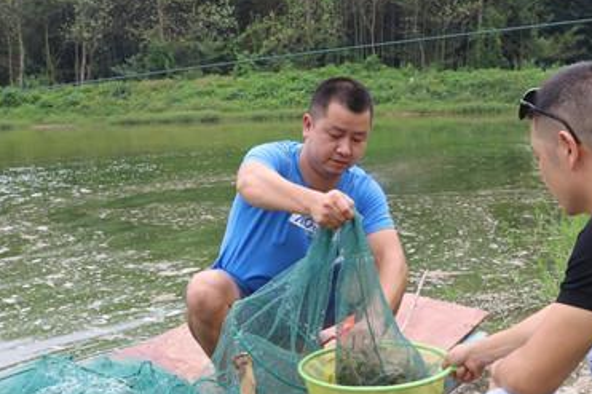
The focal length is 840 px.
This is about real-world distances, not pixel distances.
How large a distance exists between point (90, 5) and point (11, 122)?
9502 millimetres

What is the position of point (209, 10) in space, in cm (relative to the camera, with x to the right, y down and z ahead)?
(-375, -815, 3750)

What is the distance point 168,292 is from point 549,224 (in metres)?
4.09

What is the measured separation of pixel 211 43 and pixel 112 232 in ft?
92.9

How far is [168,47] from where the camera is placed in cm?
3640

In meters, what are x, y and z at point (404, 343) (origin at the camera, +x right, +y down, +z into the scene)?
(0.36, 0.49, 2.76)

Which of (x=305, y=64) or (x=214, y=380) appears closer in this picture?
(x=214, y=380)

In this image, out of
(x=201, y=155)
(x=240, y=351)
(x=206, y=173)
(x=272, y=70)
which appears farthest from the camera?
(x=272, y=70)

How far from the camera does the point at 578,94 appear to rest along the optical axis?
2.13 metres

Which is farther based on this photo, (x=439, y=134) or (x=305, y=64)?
(x=305, y=64)

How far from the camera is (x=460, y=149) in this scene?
669 inches

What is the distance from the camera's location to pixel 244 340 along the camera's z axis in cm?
283

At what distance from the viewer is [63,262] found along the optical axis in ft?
26.1

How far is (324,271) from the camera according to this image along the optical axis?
2992 mm

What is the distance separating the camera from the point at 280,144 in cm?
395

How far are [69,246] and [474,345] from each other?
6.87 metres

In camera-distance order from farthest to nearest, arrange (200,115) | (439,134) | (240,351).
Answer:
(200,115) > (439,134) > (240,351)

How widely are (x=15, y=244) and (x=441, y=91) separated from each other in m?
23.6

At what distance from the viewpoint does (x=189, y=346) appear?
174 inches

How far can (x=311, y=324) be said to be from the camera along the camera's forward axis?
2980mm

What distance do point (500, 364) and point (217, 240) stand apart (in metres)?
6.62

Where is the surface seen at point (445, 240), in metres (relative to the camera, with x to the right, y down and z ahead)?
(1.48, 0.42, 8.22)

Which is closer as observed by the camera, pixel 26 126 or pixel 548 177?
pixel 548 177
